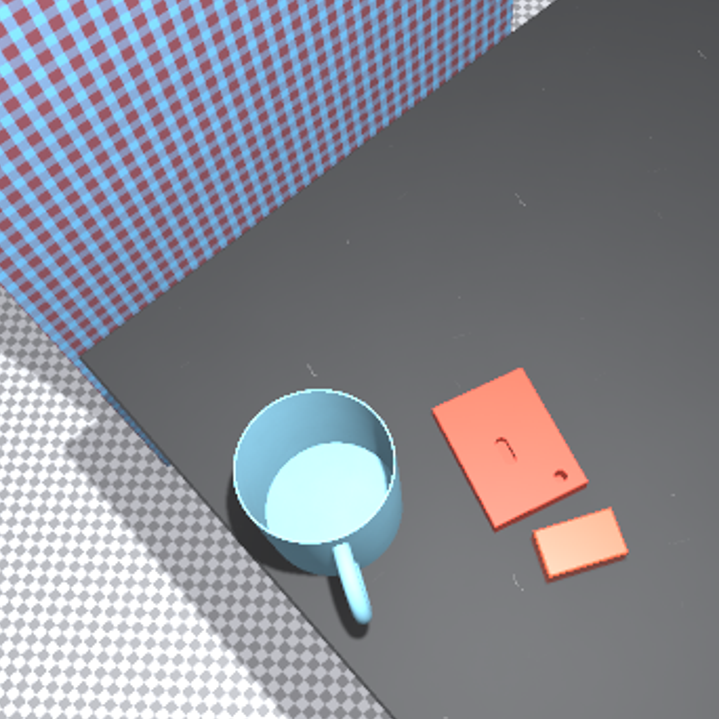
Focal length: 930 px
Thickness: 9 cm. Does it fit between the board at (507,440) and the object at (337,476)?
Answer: No.
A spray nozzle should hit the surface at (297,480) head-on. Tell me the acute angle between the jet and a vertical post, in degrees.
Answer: ~0°.
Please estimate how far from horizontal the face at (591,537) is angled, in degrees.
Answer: ~0°.
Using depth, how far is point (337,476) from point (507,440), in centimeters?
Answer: ~11 cm.
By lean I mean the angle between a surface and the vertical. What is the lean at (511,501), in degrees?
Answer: ~90°.
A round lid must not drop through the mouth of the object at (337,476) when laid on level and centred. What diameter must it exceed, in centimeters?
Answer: ~9 cm.
